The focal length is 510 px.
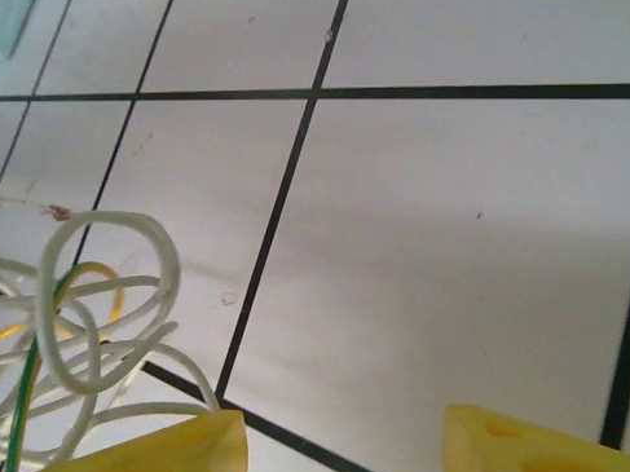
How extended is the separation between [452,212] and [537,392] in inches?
1.82

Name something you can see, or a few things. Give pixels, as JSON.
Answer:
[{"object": "cables", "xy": [58, 320]}]

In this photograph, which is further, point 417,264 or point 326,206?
point 326,206

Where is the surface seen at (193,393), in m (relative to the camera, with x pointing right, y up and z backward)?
(-0.038, -0.049, -0.158)

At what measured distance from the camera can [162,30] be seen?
0.228 metres

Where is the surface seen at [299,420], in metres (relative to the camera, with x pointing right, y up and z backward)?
(-0.004, -0.049, -0.134)

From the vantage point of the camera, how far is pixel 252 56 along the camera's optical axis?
18.8 centimetres

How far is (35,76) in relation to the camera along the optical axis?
0.954 feet

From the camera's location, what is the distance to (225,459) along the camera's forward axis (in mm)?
83

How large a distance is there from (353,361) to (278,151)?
2.86 inches

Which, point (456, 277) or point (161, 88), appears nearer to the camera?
point (456, 277)

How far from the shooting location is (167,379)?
0.544 feet

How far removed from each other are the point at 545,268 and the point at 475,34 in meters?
0.068

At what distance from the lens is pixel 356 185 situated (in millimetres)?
145

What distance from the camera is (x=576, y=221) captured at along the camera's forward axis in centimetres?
10.9

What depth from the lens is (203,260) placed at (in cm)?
17.2

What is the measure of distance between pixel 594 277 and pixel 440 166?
0.152 ft

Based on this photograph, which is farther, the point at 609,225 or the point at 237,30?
the point at 237,30
